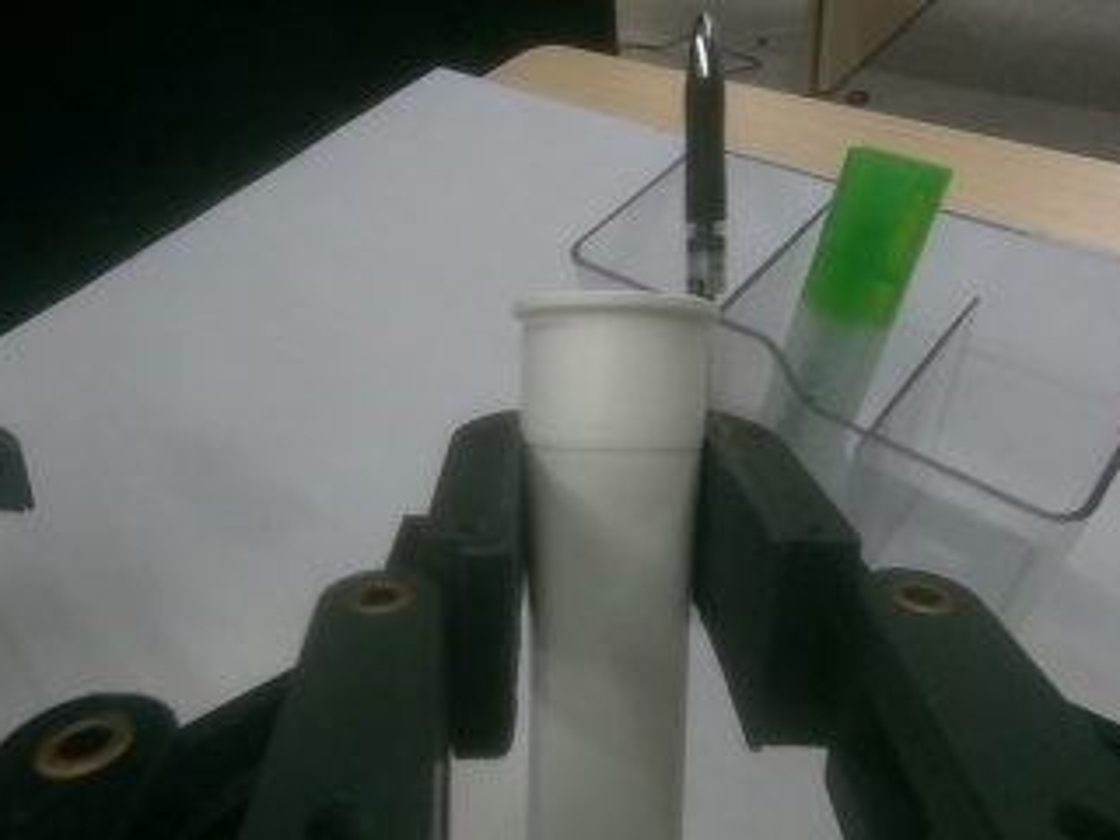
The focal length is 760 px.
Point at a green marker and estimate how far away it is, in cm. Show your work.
Position in the image: (890, 187)
Edge pixels: (802, 301), (888, 331)
Size in pixels = √((888 - 802)² + (331 - 301)²) = 91 px
True size ≈ 2.2 cm
Depth = focal length · true size / size in pixels = 760 · 2.2 / 91 = 18.4 cm
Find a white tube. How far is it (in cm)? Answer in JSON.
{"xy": [610, 341], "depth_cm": 7.6}
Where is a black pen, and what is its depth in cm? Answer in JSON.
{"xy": [705, 71], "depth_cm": 20.3}
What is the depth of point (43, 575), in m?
0.291
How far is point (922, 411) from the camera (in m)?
0.193
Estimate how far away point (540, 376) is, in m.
0.080
